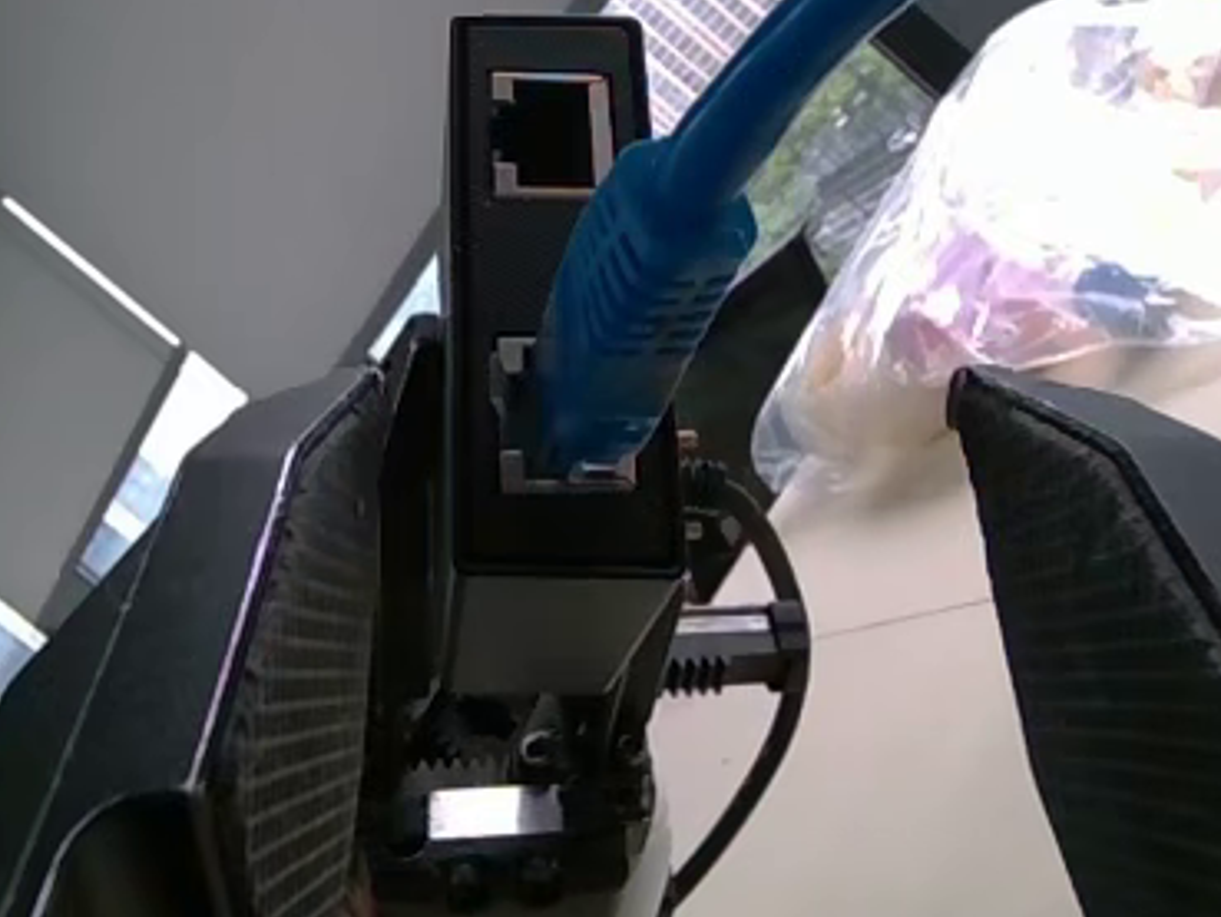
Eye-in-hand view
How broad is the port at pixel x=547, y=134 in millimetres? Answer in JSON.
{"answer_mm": 11}

